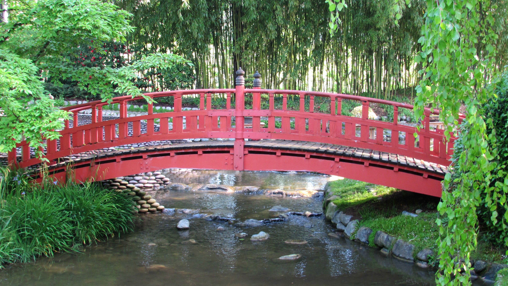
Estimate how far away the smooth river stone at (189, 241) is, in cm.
529.3
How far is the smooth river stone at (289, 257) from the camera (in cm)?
475.4
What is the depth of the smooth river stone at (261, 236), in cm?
539.8
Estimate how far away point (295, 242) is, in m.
5.277
